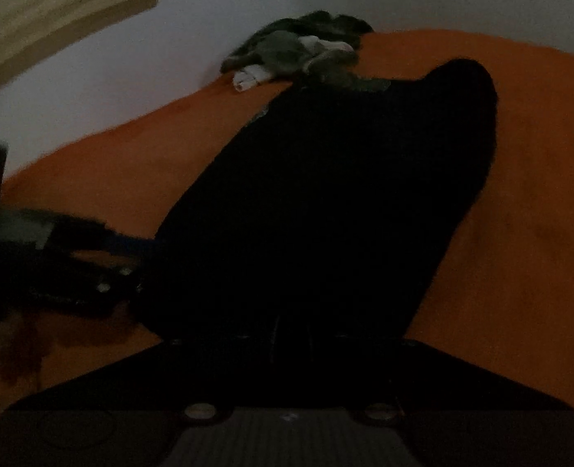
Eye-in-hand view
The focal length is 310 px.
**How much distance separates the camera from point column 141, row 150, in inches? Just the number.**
21.7

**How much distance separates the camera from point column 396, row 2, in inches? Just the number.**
33.8

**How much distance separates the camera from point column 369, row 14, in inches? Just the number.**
37.4

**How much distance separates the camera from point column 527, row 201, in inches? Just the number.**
7.8

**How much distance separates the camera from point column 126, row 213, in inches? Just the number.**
14.7

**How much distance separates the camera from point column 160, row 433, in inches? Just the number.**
1.9

